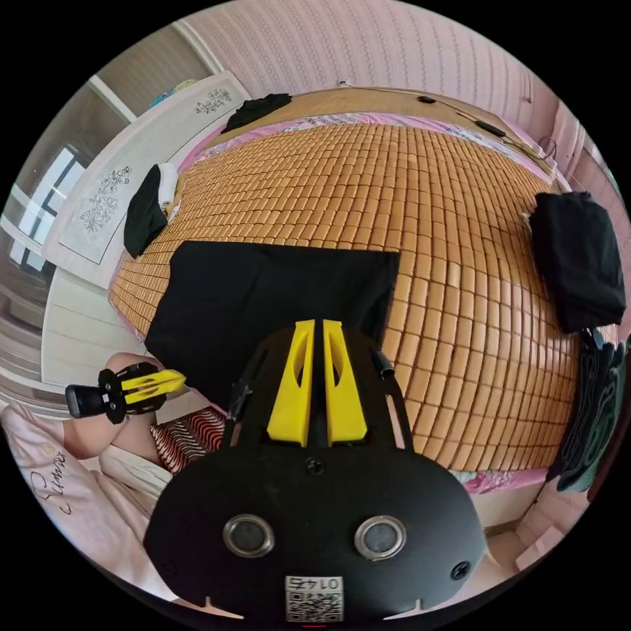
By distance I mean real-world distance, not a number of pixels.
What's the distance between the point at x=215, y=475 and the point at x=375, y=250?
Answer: 32.1 cm
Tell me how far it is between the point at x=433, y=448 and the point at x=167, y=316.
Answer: 60.2 cm
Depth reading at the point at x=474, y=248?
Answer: 24.1 cm
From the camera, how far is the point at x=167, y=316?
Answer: 37.5 cm
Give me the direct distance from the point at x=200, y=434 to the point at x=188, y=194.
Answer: 90.0 cm
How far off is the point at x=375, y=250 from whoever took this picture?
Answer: 28.3 cm
